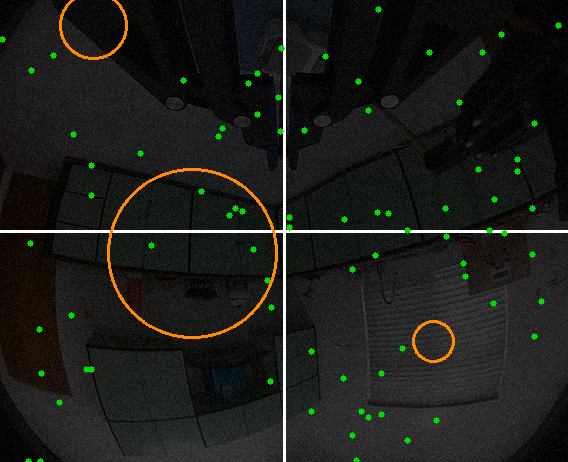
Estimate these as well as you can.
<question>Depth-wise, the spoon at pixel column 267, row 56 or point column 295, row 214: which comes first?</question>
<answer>The spoon at pixel column 267, row 56.</answer>
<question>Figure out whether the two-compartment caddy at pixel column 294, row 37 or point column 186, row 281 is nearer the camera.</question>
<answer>The two-compartment caddy at pixel column 294, row 37.</answer>
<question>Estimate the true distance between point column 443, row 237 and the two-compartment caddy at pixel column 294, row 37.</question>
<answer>1.37 metres.</answer>
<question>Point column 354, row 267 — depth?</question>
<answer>1.72 metres.</answer>
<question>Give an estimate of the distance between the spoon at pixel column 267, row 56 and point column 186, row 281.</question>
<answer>1.78 metres.</answer>
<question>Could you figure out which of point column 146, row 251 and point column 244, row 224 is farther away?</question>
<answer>Point column 244, row 224.</answer>
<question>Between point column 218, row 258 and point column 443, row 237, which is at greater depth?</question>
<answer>Point column 218, row 258.</answer>
